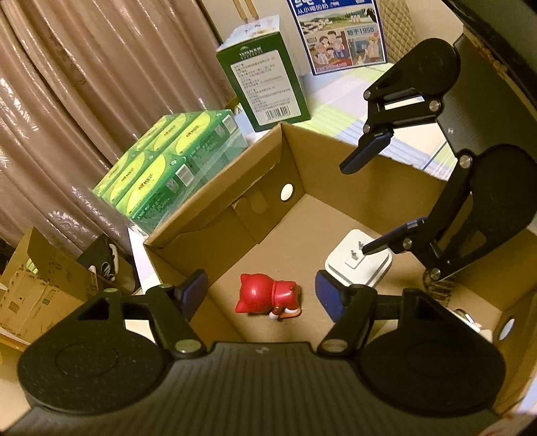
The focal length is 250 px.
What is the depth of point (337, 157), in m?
0.251
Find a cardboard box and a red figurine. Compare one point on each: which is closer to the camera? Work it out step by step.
Cardboard box: pixel (254, 58), depth ≈ 39.2 cm
Red figurine: pixel (261, 294), depth ≈ 25.8 cm
Comparison: 25.8 < 39.2
Answer: red figurine
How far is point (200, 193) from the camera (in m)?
0.258
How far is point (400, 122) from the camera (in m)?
0.150
